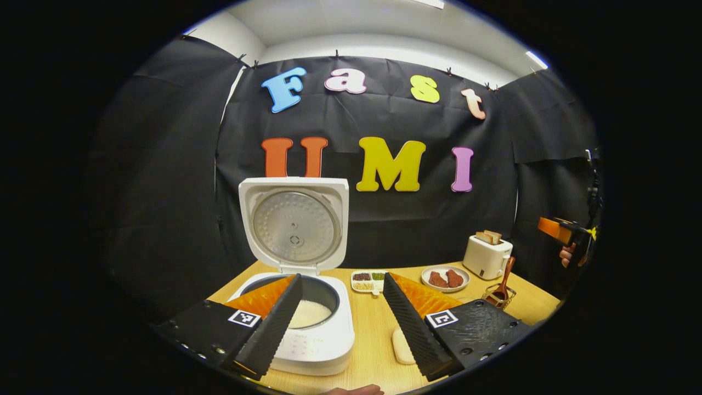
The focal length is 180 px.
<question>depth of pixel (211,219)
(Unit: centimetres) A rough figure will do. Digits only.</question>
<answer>65</answer>
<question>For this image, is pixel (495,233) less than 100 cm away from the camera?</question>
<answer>yes</answer>
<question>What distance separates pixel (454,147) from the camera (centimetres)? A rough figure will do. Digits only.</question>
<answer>77</answer>
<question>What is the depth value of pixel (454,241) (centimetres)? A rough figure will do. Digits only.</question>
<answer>84</answer>
